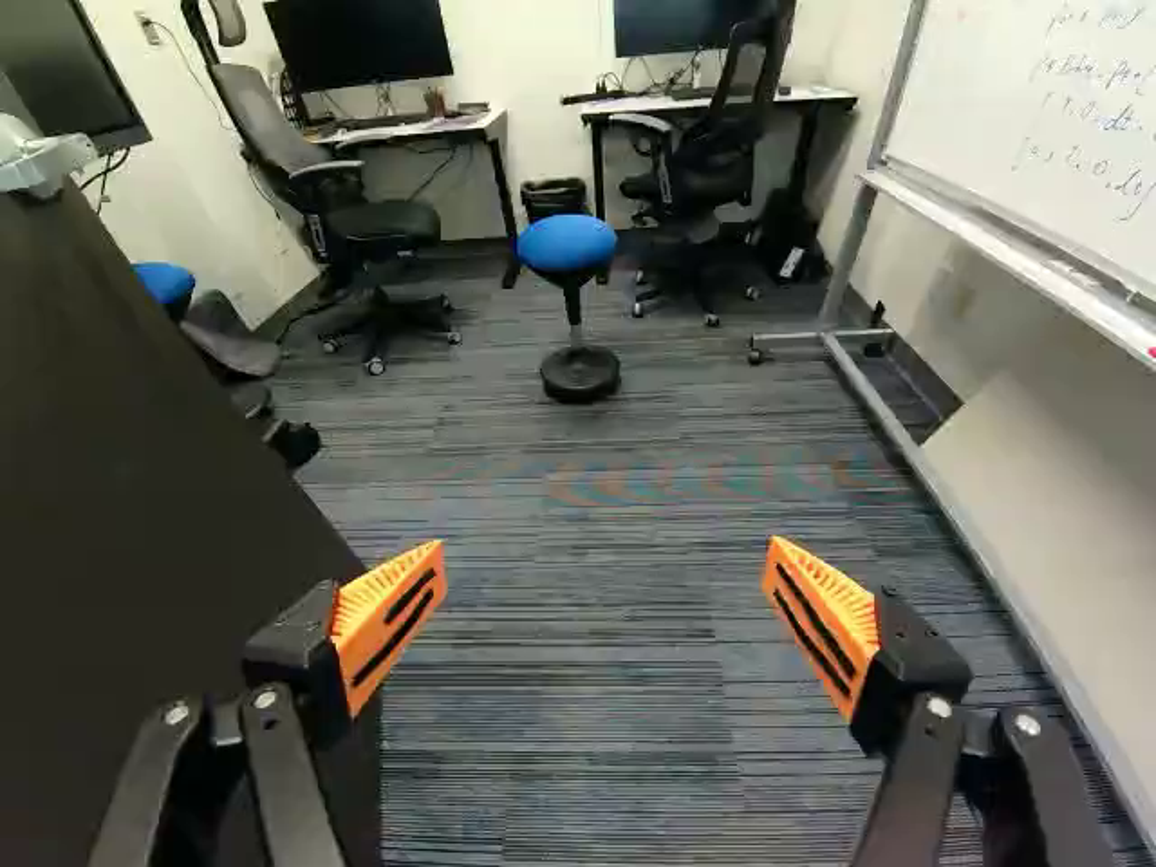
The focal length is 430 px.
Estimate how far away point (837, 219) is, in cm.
212.9
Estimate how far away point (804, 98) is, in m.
1.900
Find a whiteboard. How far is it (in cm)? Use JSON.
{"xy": [1030, 98], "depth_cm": 79.1}
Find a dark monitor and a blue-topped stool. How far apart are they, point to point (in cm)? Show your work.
Dark monitor: at (338, 44), depth ≈ 201.0 cm
Blue-topped stool: at (564, 248), depth ≈ 128.5 cm
Offset in the image plane ≈ 176.8 cm
Depth offset = 201.0 - 128.5 = 72.5 cm
Distance = √(offset in the image plane² + depth offset²) = √(176.8² + 72.5²) = 191.1 cm
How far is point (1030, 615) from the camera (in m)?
0.913
